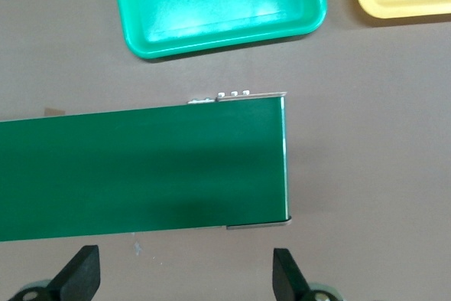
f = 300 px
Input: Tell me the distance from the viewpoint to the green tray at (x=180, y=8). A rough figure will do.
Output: 0.38 m
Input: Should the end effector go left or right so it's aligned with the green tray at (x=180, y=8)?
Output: left
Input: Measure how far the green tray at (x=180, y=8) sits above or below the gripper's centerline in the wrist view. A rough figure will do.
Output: up 0.21 m
